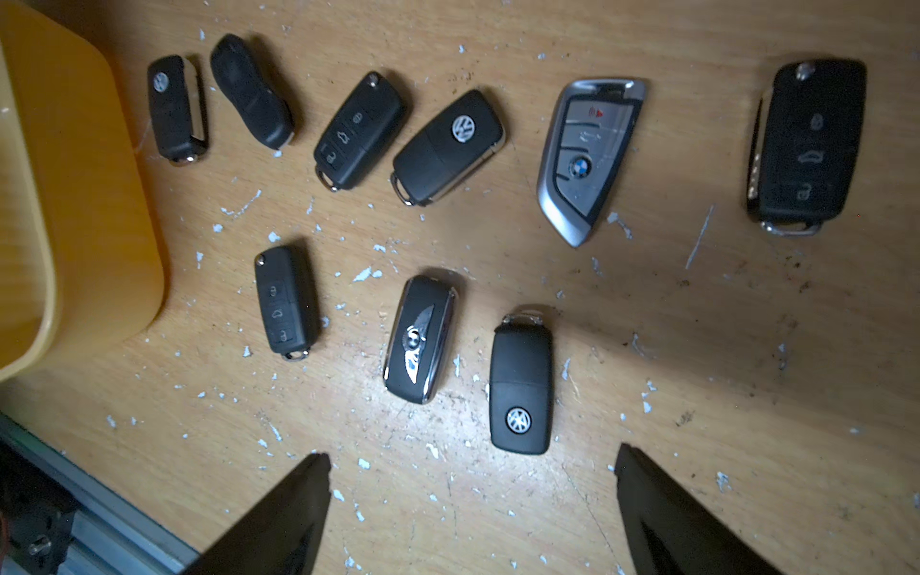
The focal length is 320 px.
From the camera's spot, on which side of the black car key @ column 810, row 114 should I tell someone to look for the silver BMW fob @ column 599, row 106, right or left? Left.
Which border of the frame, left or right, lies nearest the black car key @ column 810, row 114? Right.
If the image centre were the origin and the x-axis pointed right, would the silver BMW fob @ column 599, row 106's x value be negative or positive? Positive.
